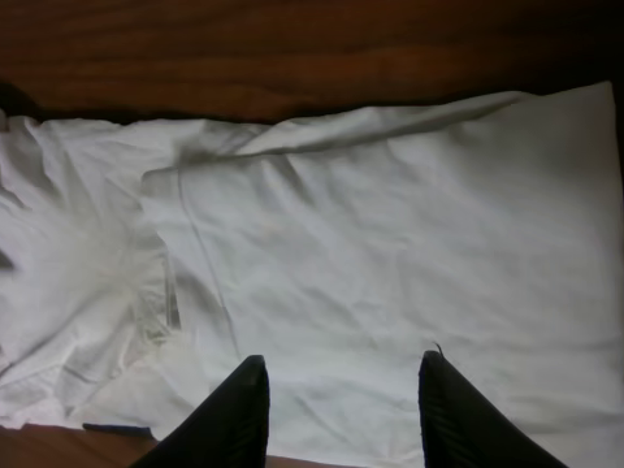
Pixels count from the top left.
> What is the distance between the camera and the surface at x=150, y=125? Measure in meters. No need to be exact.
Roughly 0.26 m.
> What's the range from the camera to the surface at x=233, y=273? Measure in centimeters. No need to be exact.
Roughly 23 cm.
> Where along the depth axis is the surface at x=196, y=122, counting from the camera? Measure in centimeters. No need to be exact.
Roughly 25 cm.
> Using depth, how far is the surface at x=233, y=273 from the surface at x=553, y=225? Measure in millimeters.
Roughly 155 mm.
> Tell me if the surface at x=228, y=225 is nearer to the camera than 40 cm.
Yes.
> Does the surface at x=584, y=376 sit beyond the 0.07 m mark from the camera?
Yes.
